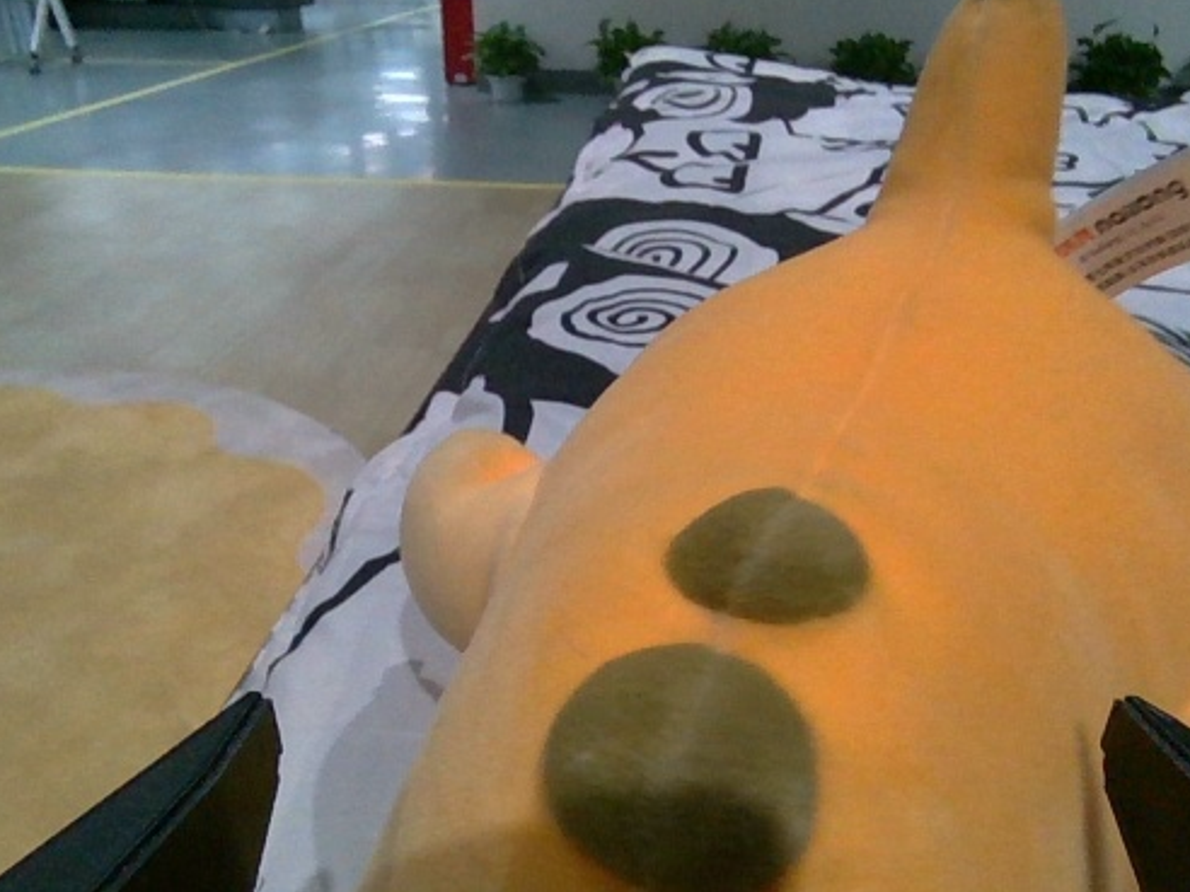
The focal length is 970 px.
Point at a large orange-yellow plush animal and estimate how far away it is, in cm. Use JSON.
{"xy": [753, 820], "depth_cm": 7.7}
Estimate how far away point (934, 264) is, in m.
0.17
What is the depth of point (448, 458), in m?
0.21
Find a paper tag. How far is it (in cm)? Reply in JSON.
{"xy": [1188, 206], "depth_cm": 19.7}
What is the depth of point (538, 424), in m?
0.39
